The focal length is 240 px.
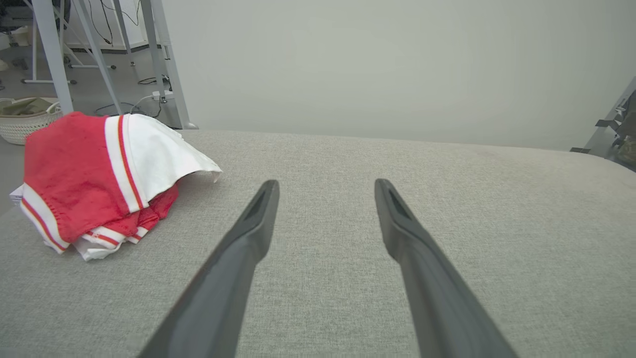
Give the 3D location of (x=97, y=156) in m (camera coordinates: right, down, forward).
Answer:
(-0.201, -0.013, 0.215)

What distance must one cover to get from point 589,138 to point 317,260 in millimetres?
908

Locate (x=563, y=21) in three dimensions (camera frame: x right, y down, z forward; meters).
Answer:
(0.542, -0.329, 0.498)

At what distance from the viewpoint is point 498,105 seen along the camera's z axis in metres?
0.62

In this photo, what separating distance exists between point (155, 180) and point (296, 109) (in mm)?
478

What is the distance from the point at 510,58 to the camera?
553 mm

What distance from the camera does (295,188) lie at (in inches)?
12.34

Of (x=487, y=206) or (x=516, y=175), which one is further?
(x=516, y=175)

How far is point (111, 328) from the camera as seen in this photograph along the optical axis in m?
0.18

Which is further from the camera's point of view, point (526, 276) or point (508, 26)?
point (508, 26)

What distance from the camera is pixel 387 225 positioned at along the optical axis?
3.37 inches

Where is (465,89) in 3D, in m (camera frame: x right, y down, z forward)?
(0.375, -0.205, 0.605)

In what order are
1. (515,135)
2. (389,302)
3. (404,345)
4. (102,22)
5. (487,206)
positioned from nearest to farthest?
(404,345) < (389,302) < (487,206) < (515,135) < (102,22)

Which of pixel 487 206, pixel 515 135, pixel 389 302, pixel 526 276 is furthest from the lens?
pixel 515 135

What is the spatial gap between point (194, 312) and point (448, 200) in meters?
0.32

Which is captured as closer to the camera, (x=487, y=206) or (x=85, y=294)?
(x=85, y=294)

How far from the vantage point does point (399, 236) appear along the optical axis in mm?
78

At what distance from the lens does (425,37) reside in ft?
1.78

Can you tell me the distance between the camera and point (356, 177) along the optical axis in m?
0.34

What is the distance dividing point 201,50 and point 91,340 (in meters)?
0.61

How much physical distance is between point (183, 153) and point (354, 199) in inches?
7.85

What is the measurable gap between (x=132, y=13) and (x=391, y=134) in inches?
111.64

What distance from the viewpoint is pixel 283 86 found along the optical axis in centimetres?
63.3
